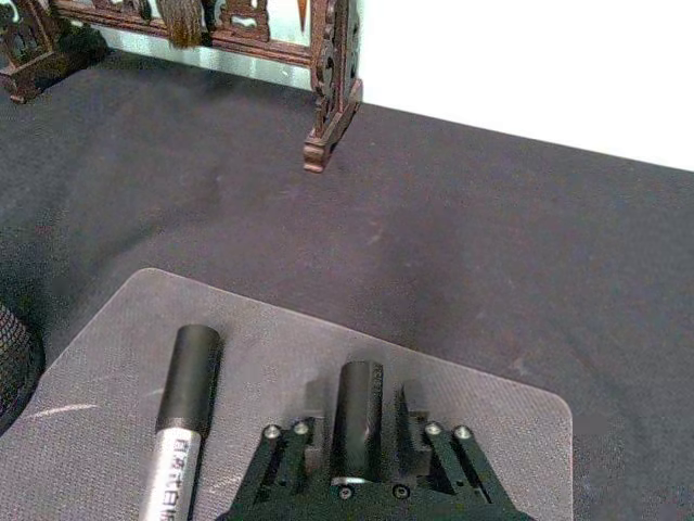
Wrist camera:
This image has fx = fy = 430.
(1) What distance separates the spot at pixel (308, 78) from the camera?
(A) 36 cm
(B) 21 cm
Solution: A
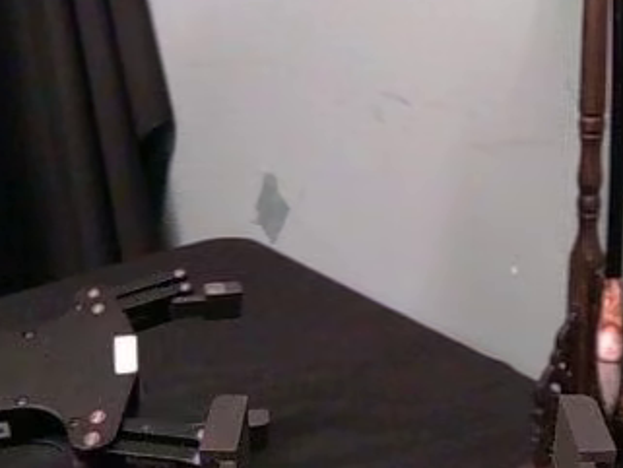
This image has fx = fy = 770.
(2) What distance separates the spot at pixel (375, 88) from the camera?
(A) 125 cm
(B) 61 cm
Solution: B
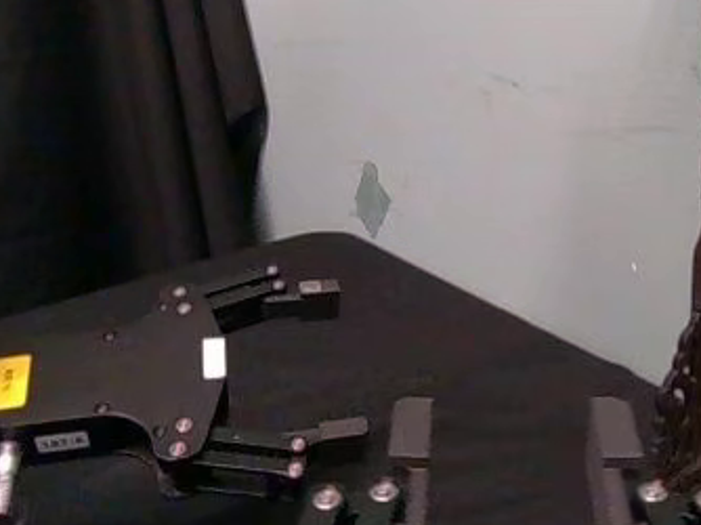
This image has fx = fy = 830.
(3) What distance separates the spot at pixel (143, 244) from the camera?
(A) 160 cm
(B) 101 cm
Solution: B
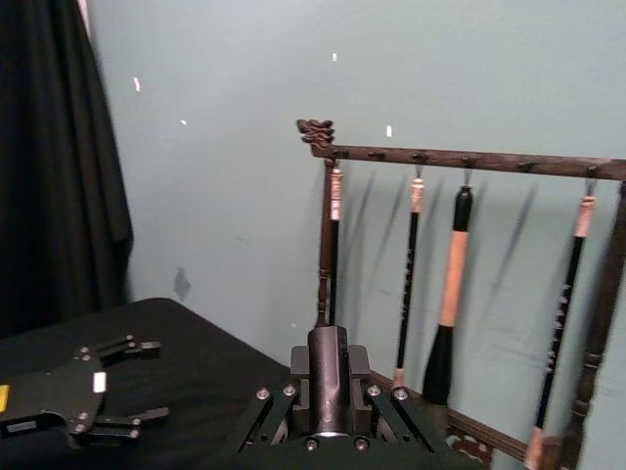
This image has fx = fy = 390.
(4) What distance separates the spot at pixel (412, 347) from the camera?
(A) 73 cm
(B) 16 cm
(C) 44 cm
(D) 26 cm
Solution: C
